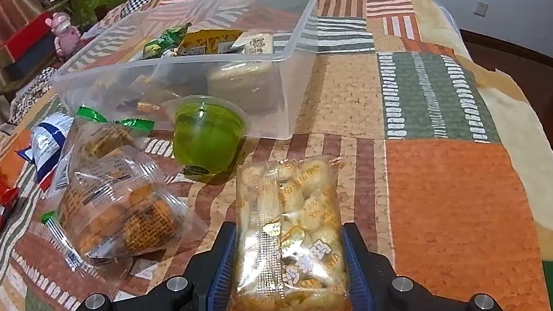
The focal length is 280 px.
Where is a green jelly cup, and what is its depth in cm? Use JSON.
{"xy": [206, 141], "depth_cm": 17.3}
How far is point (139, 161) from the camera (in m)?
0.154
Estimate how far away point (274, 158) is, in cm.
19.5
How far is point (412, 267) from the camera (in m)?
0.123
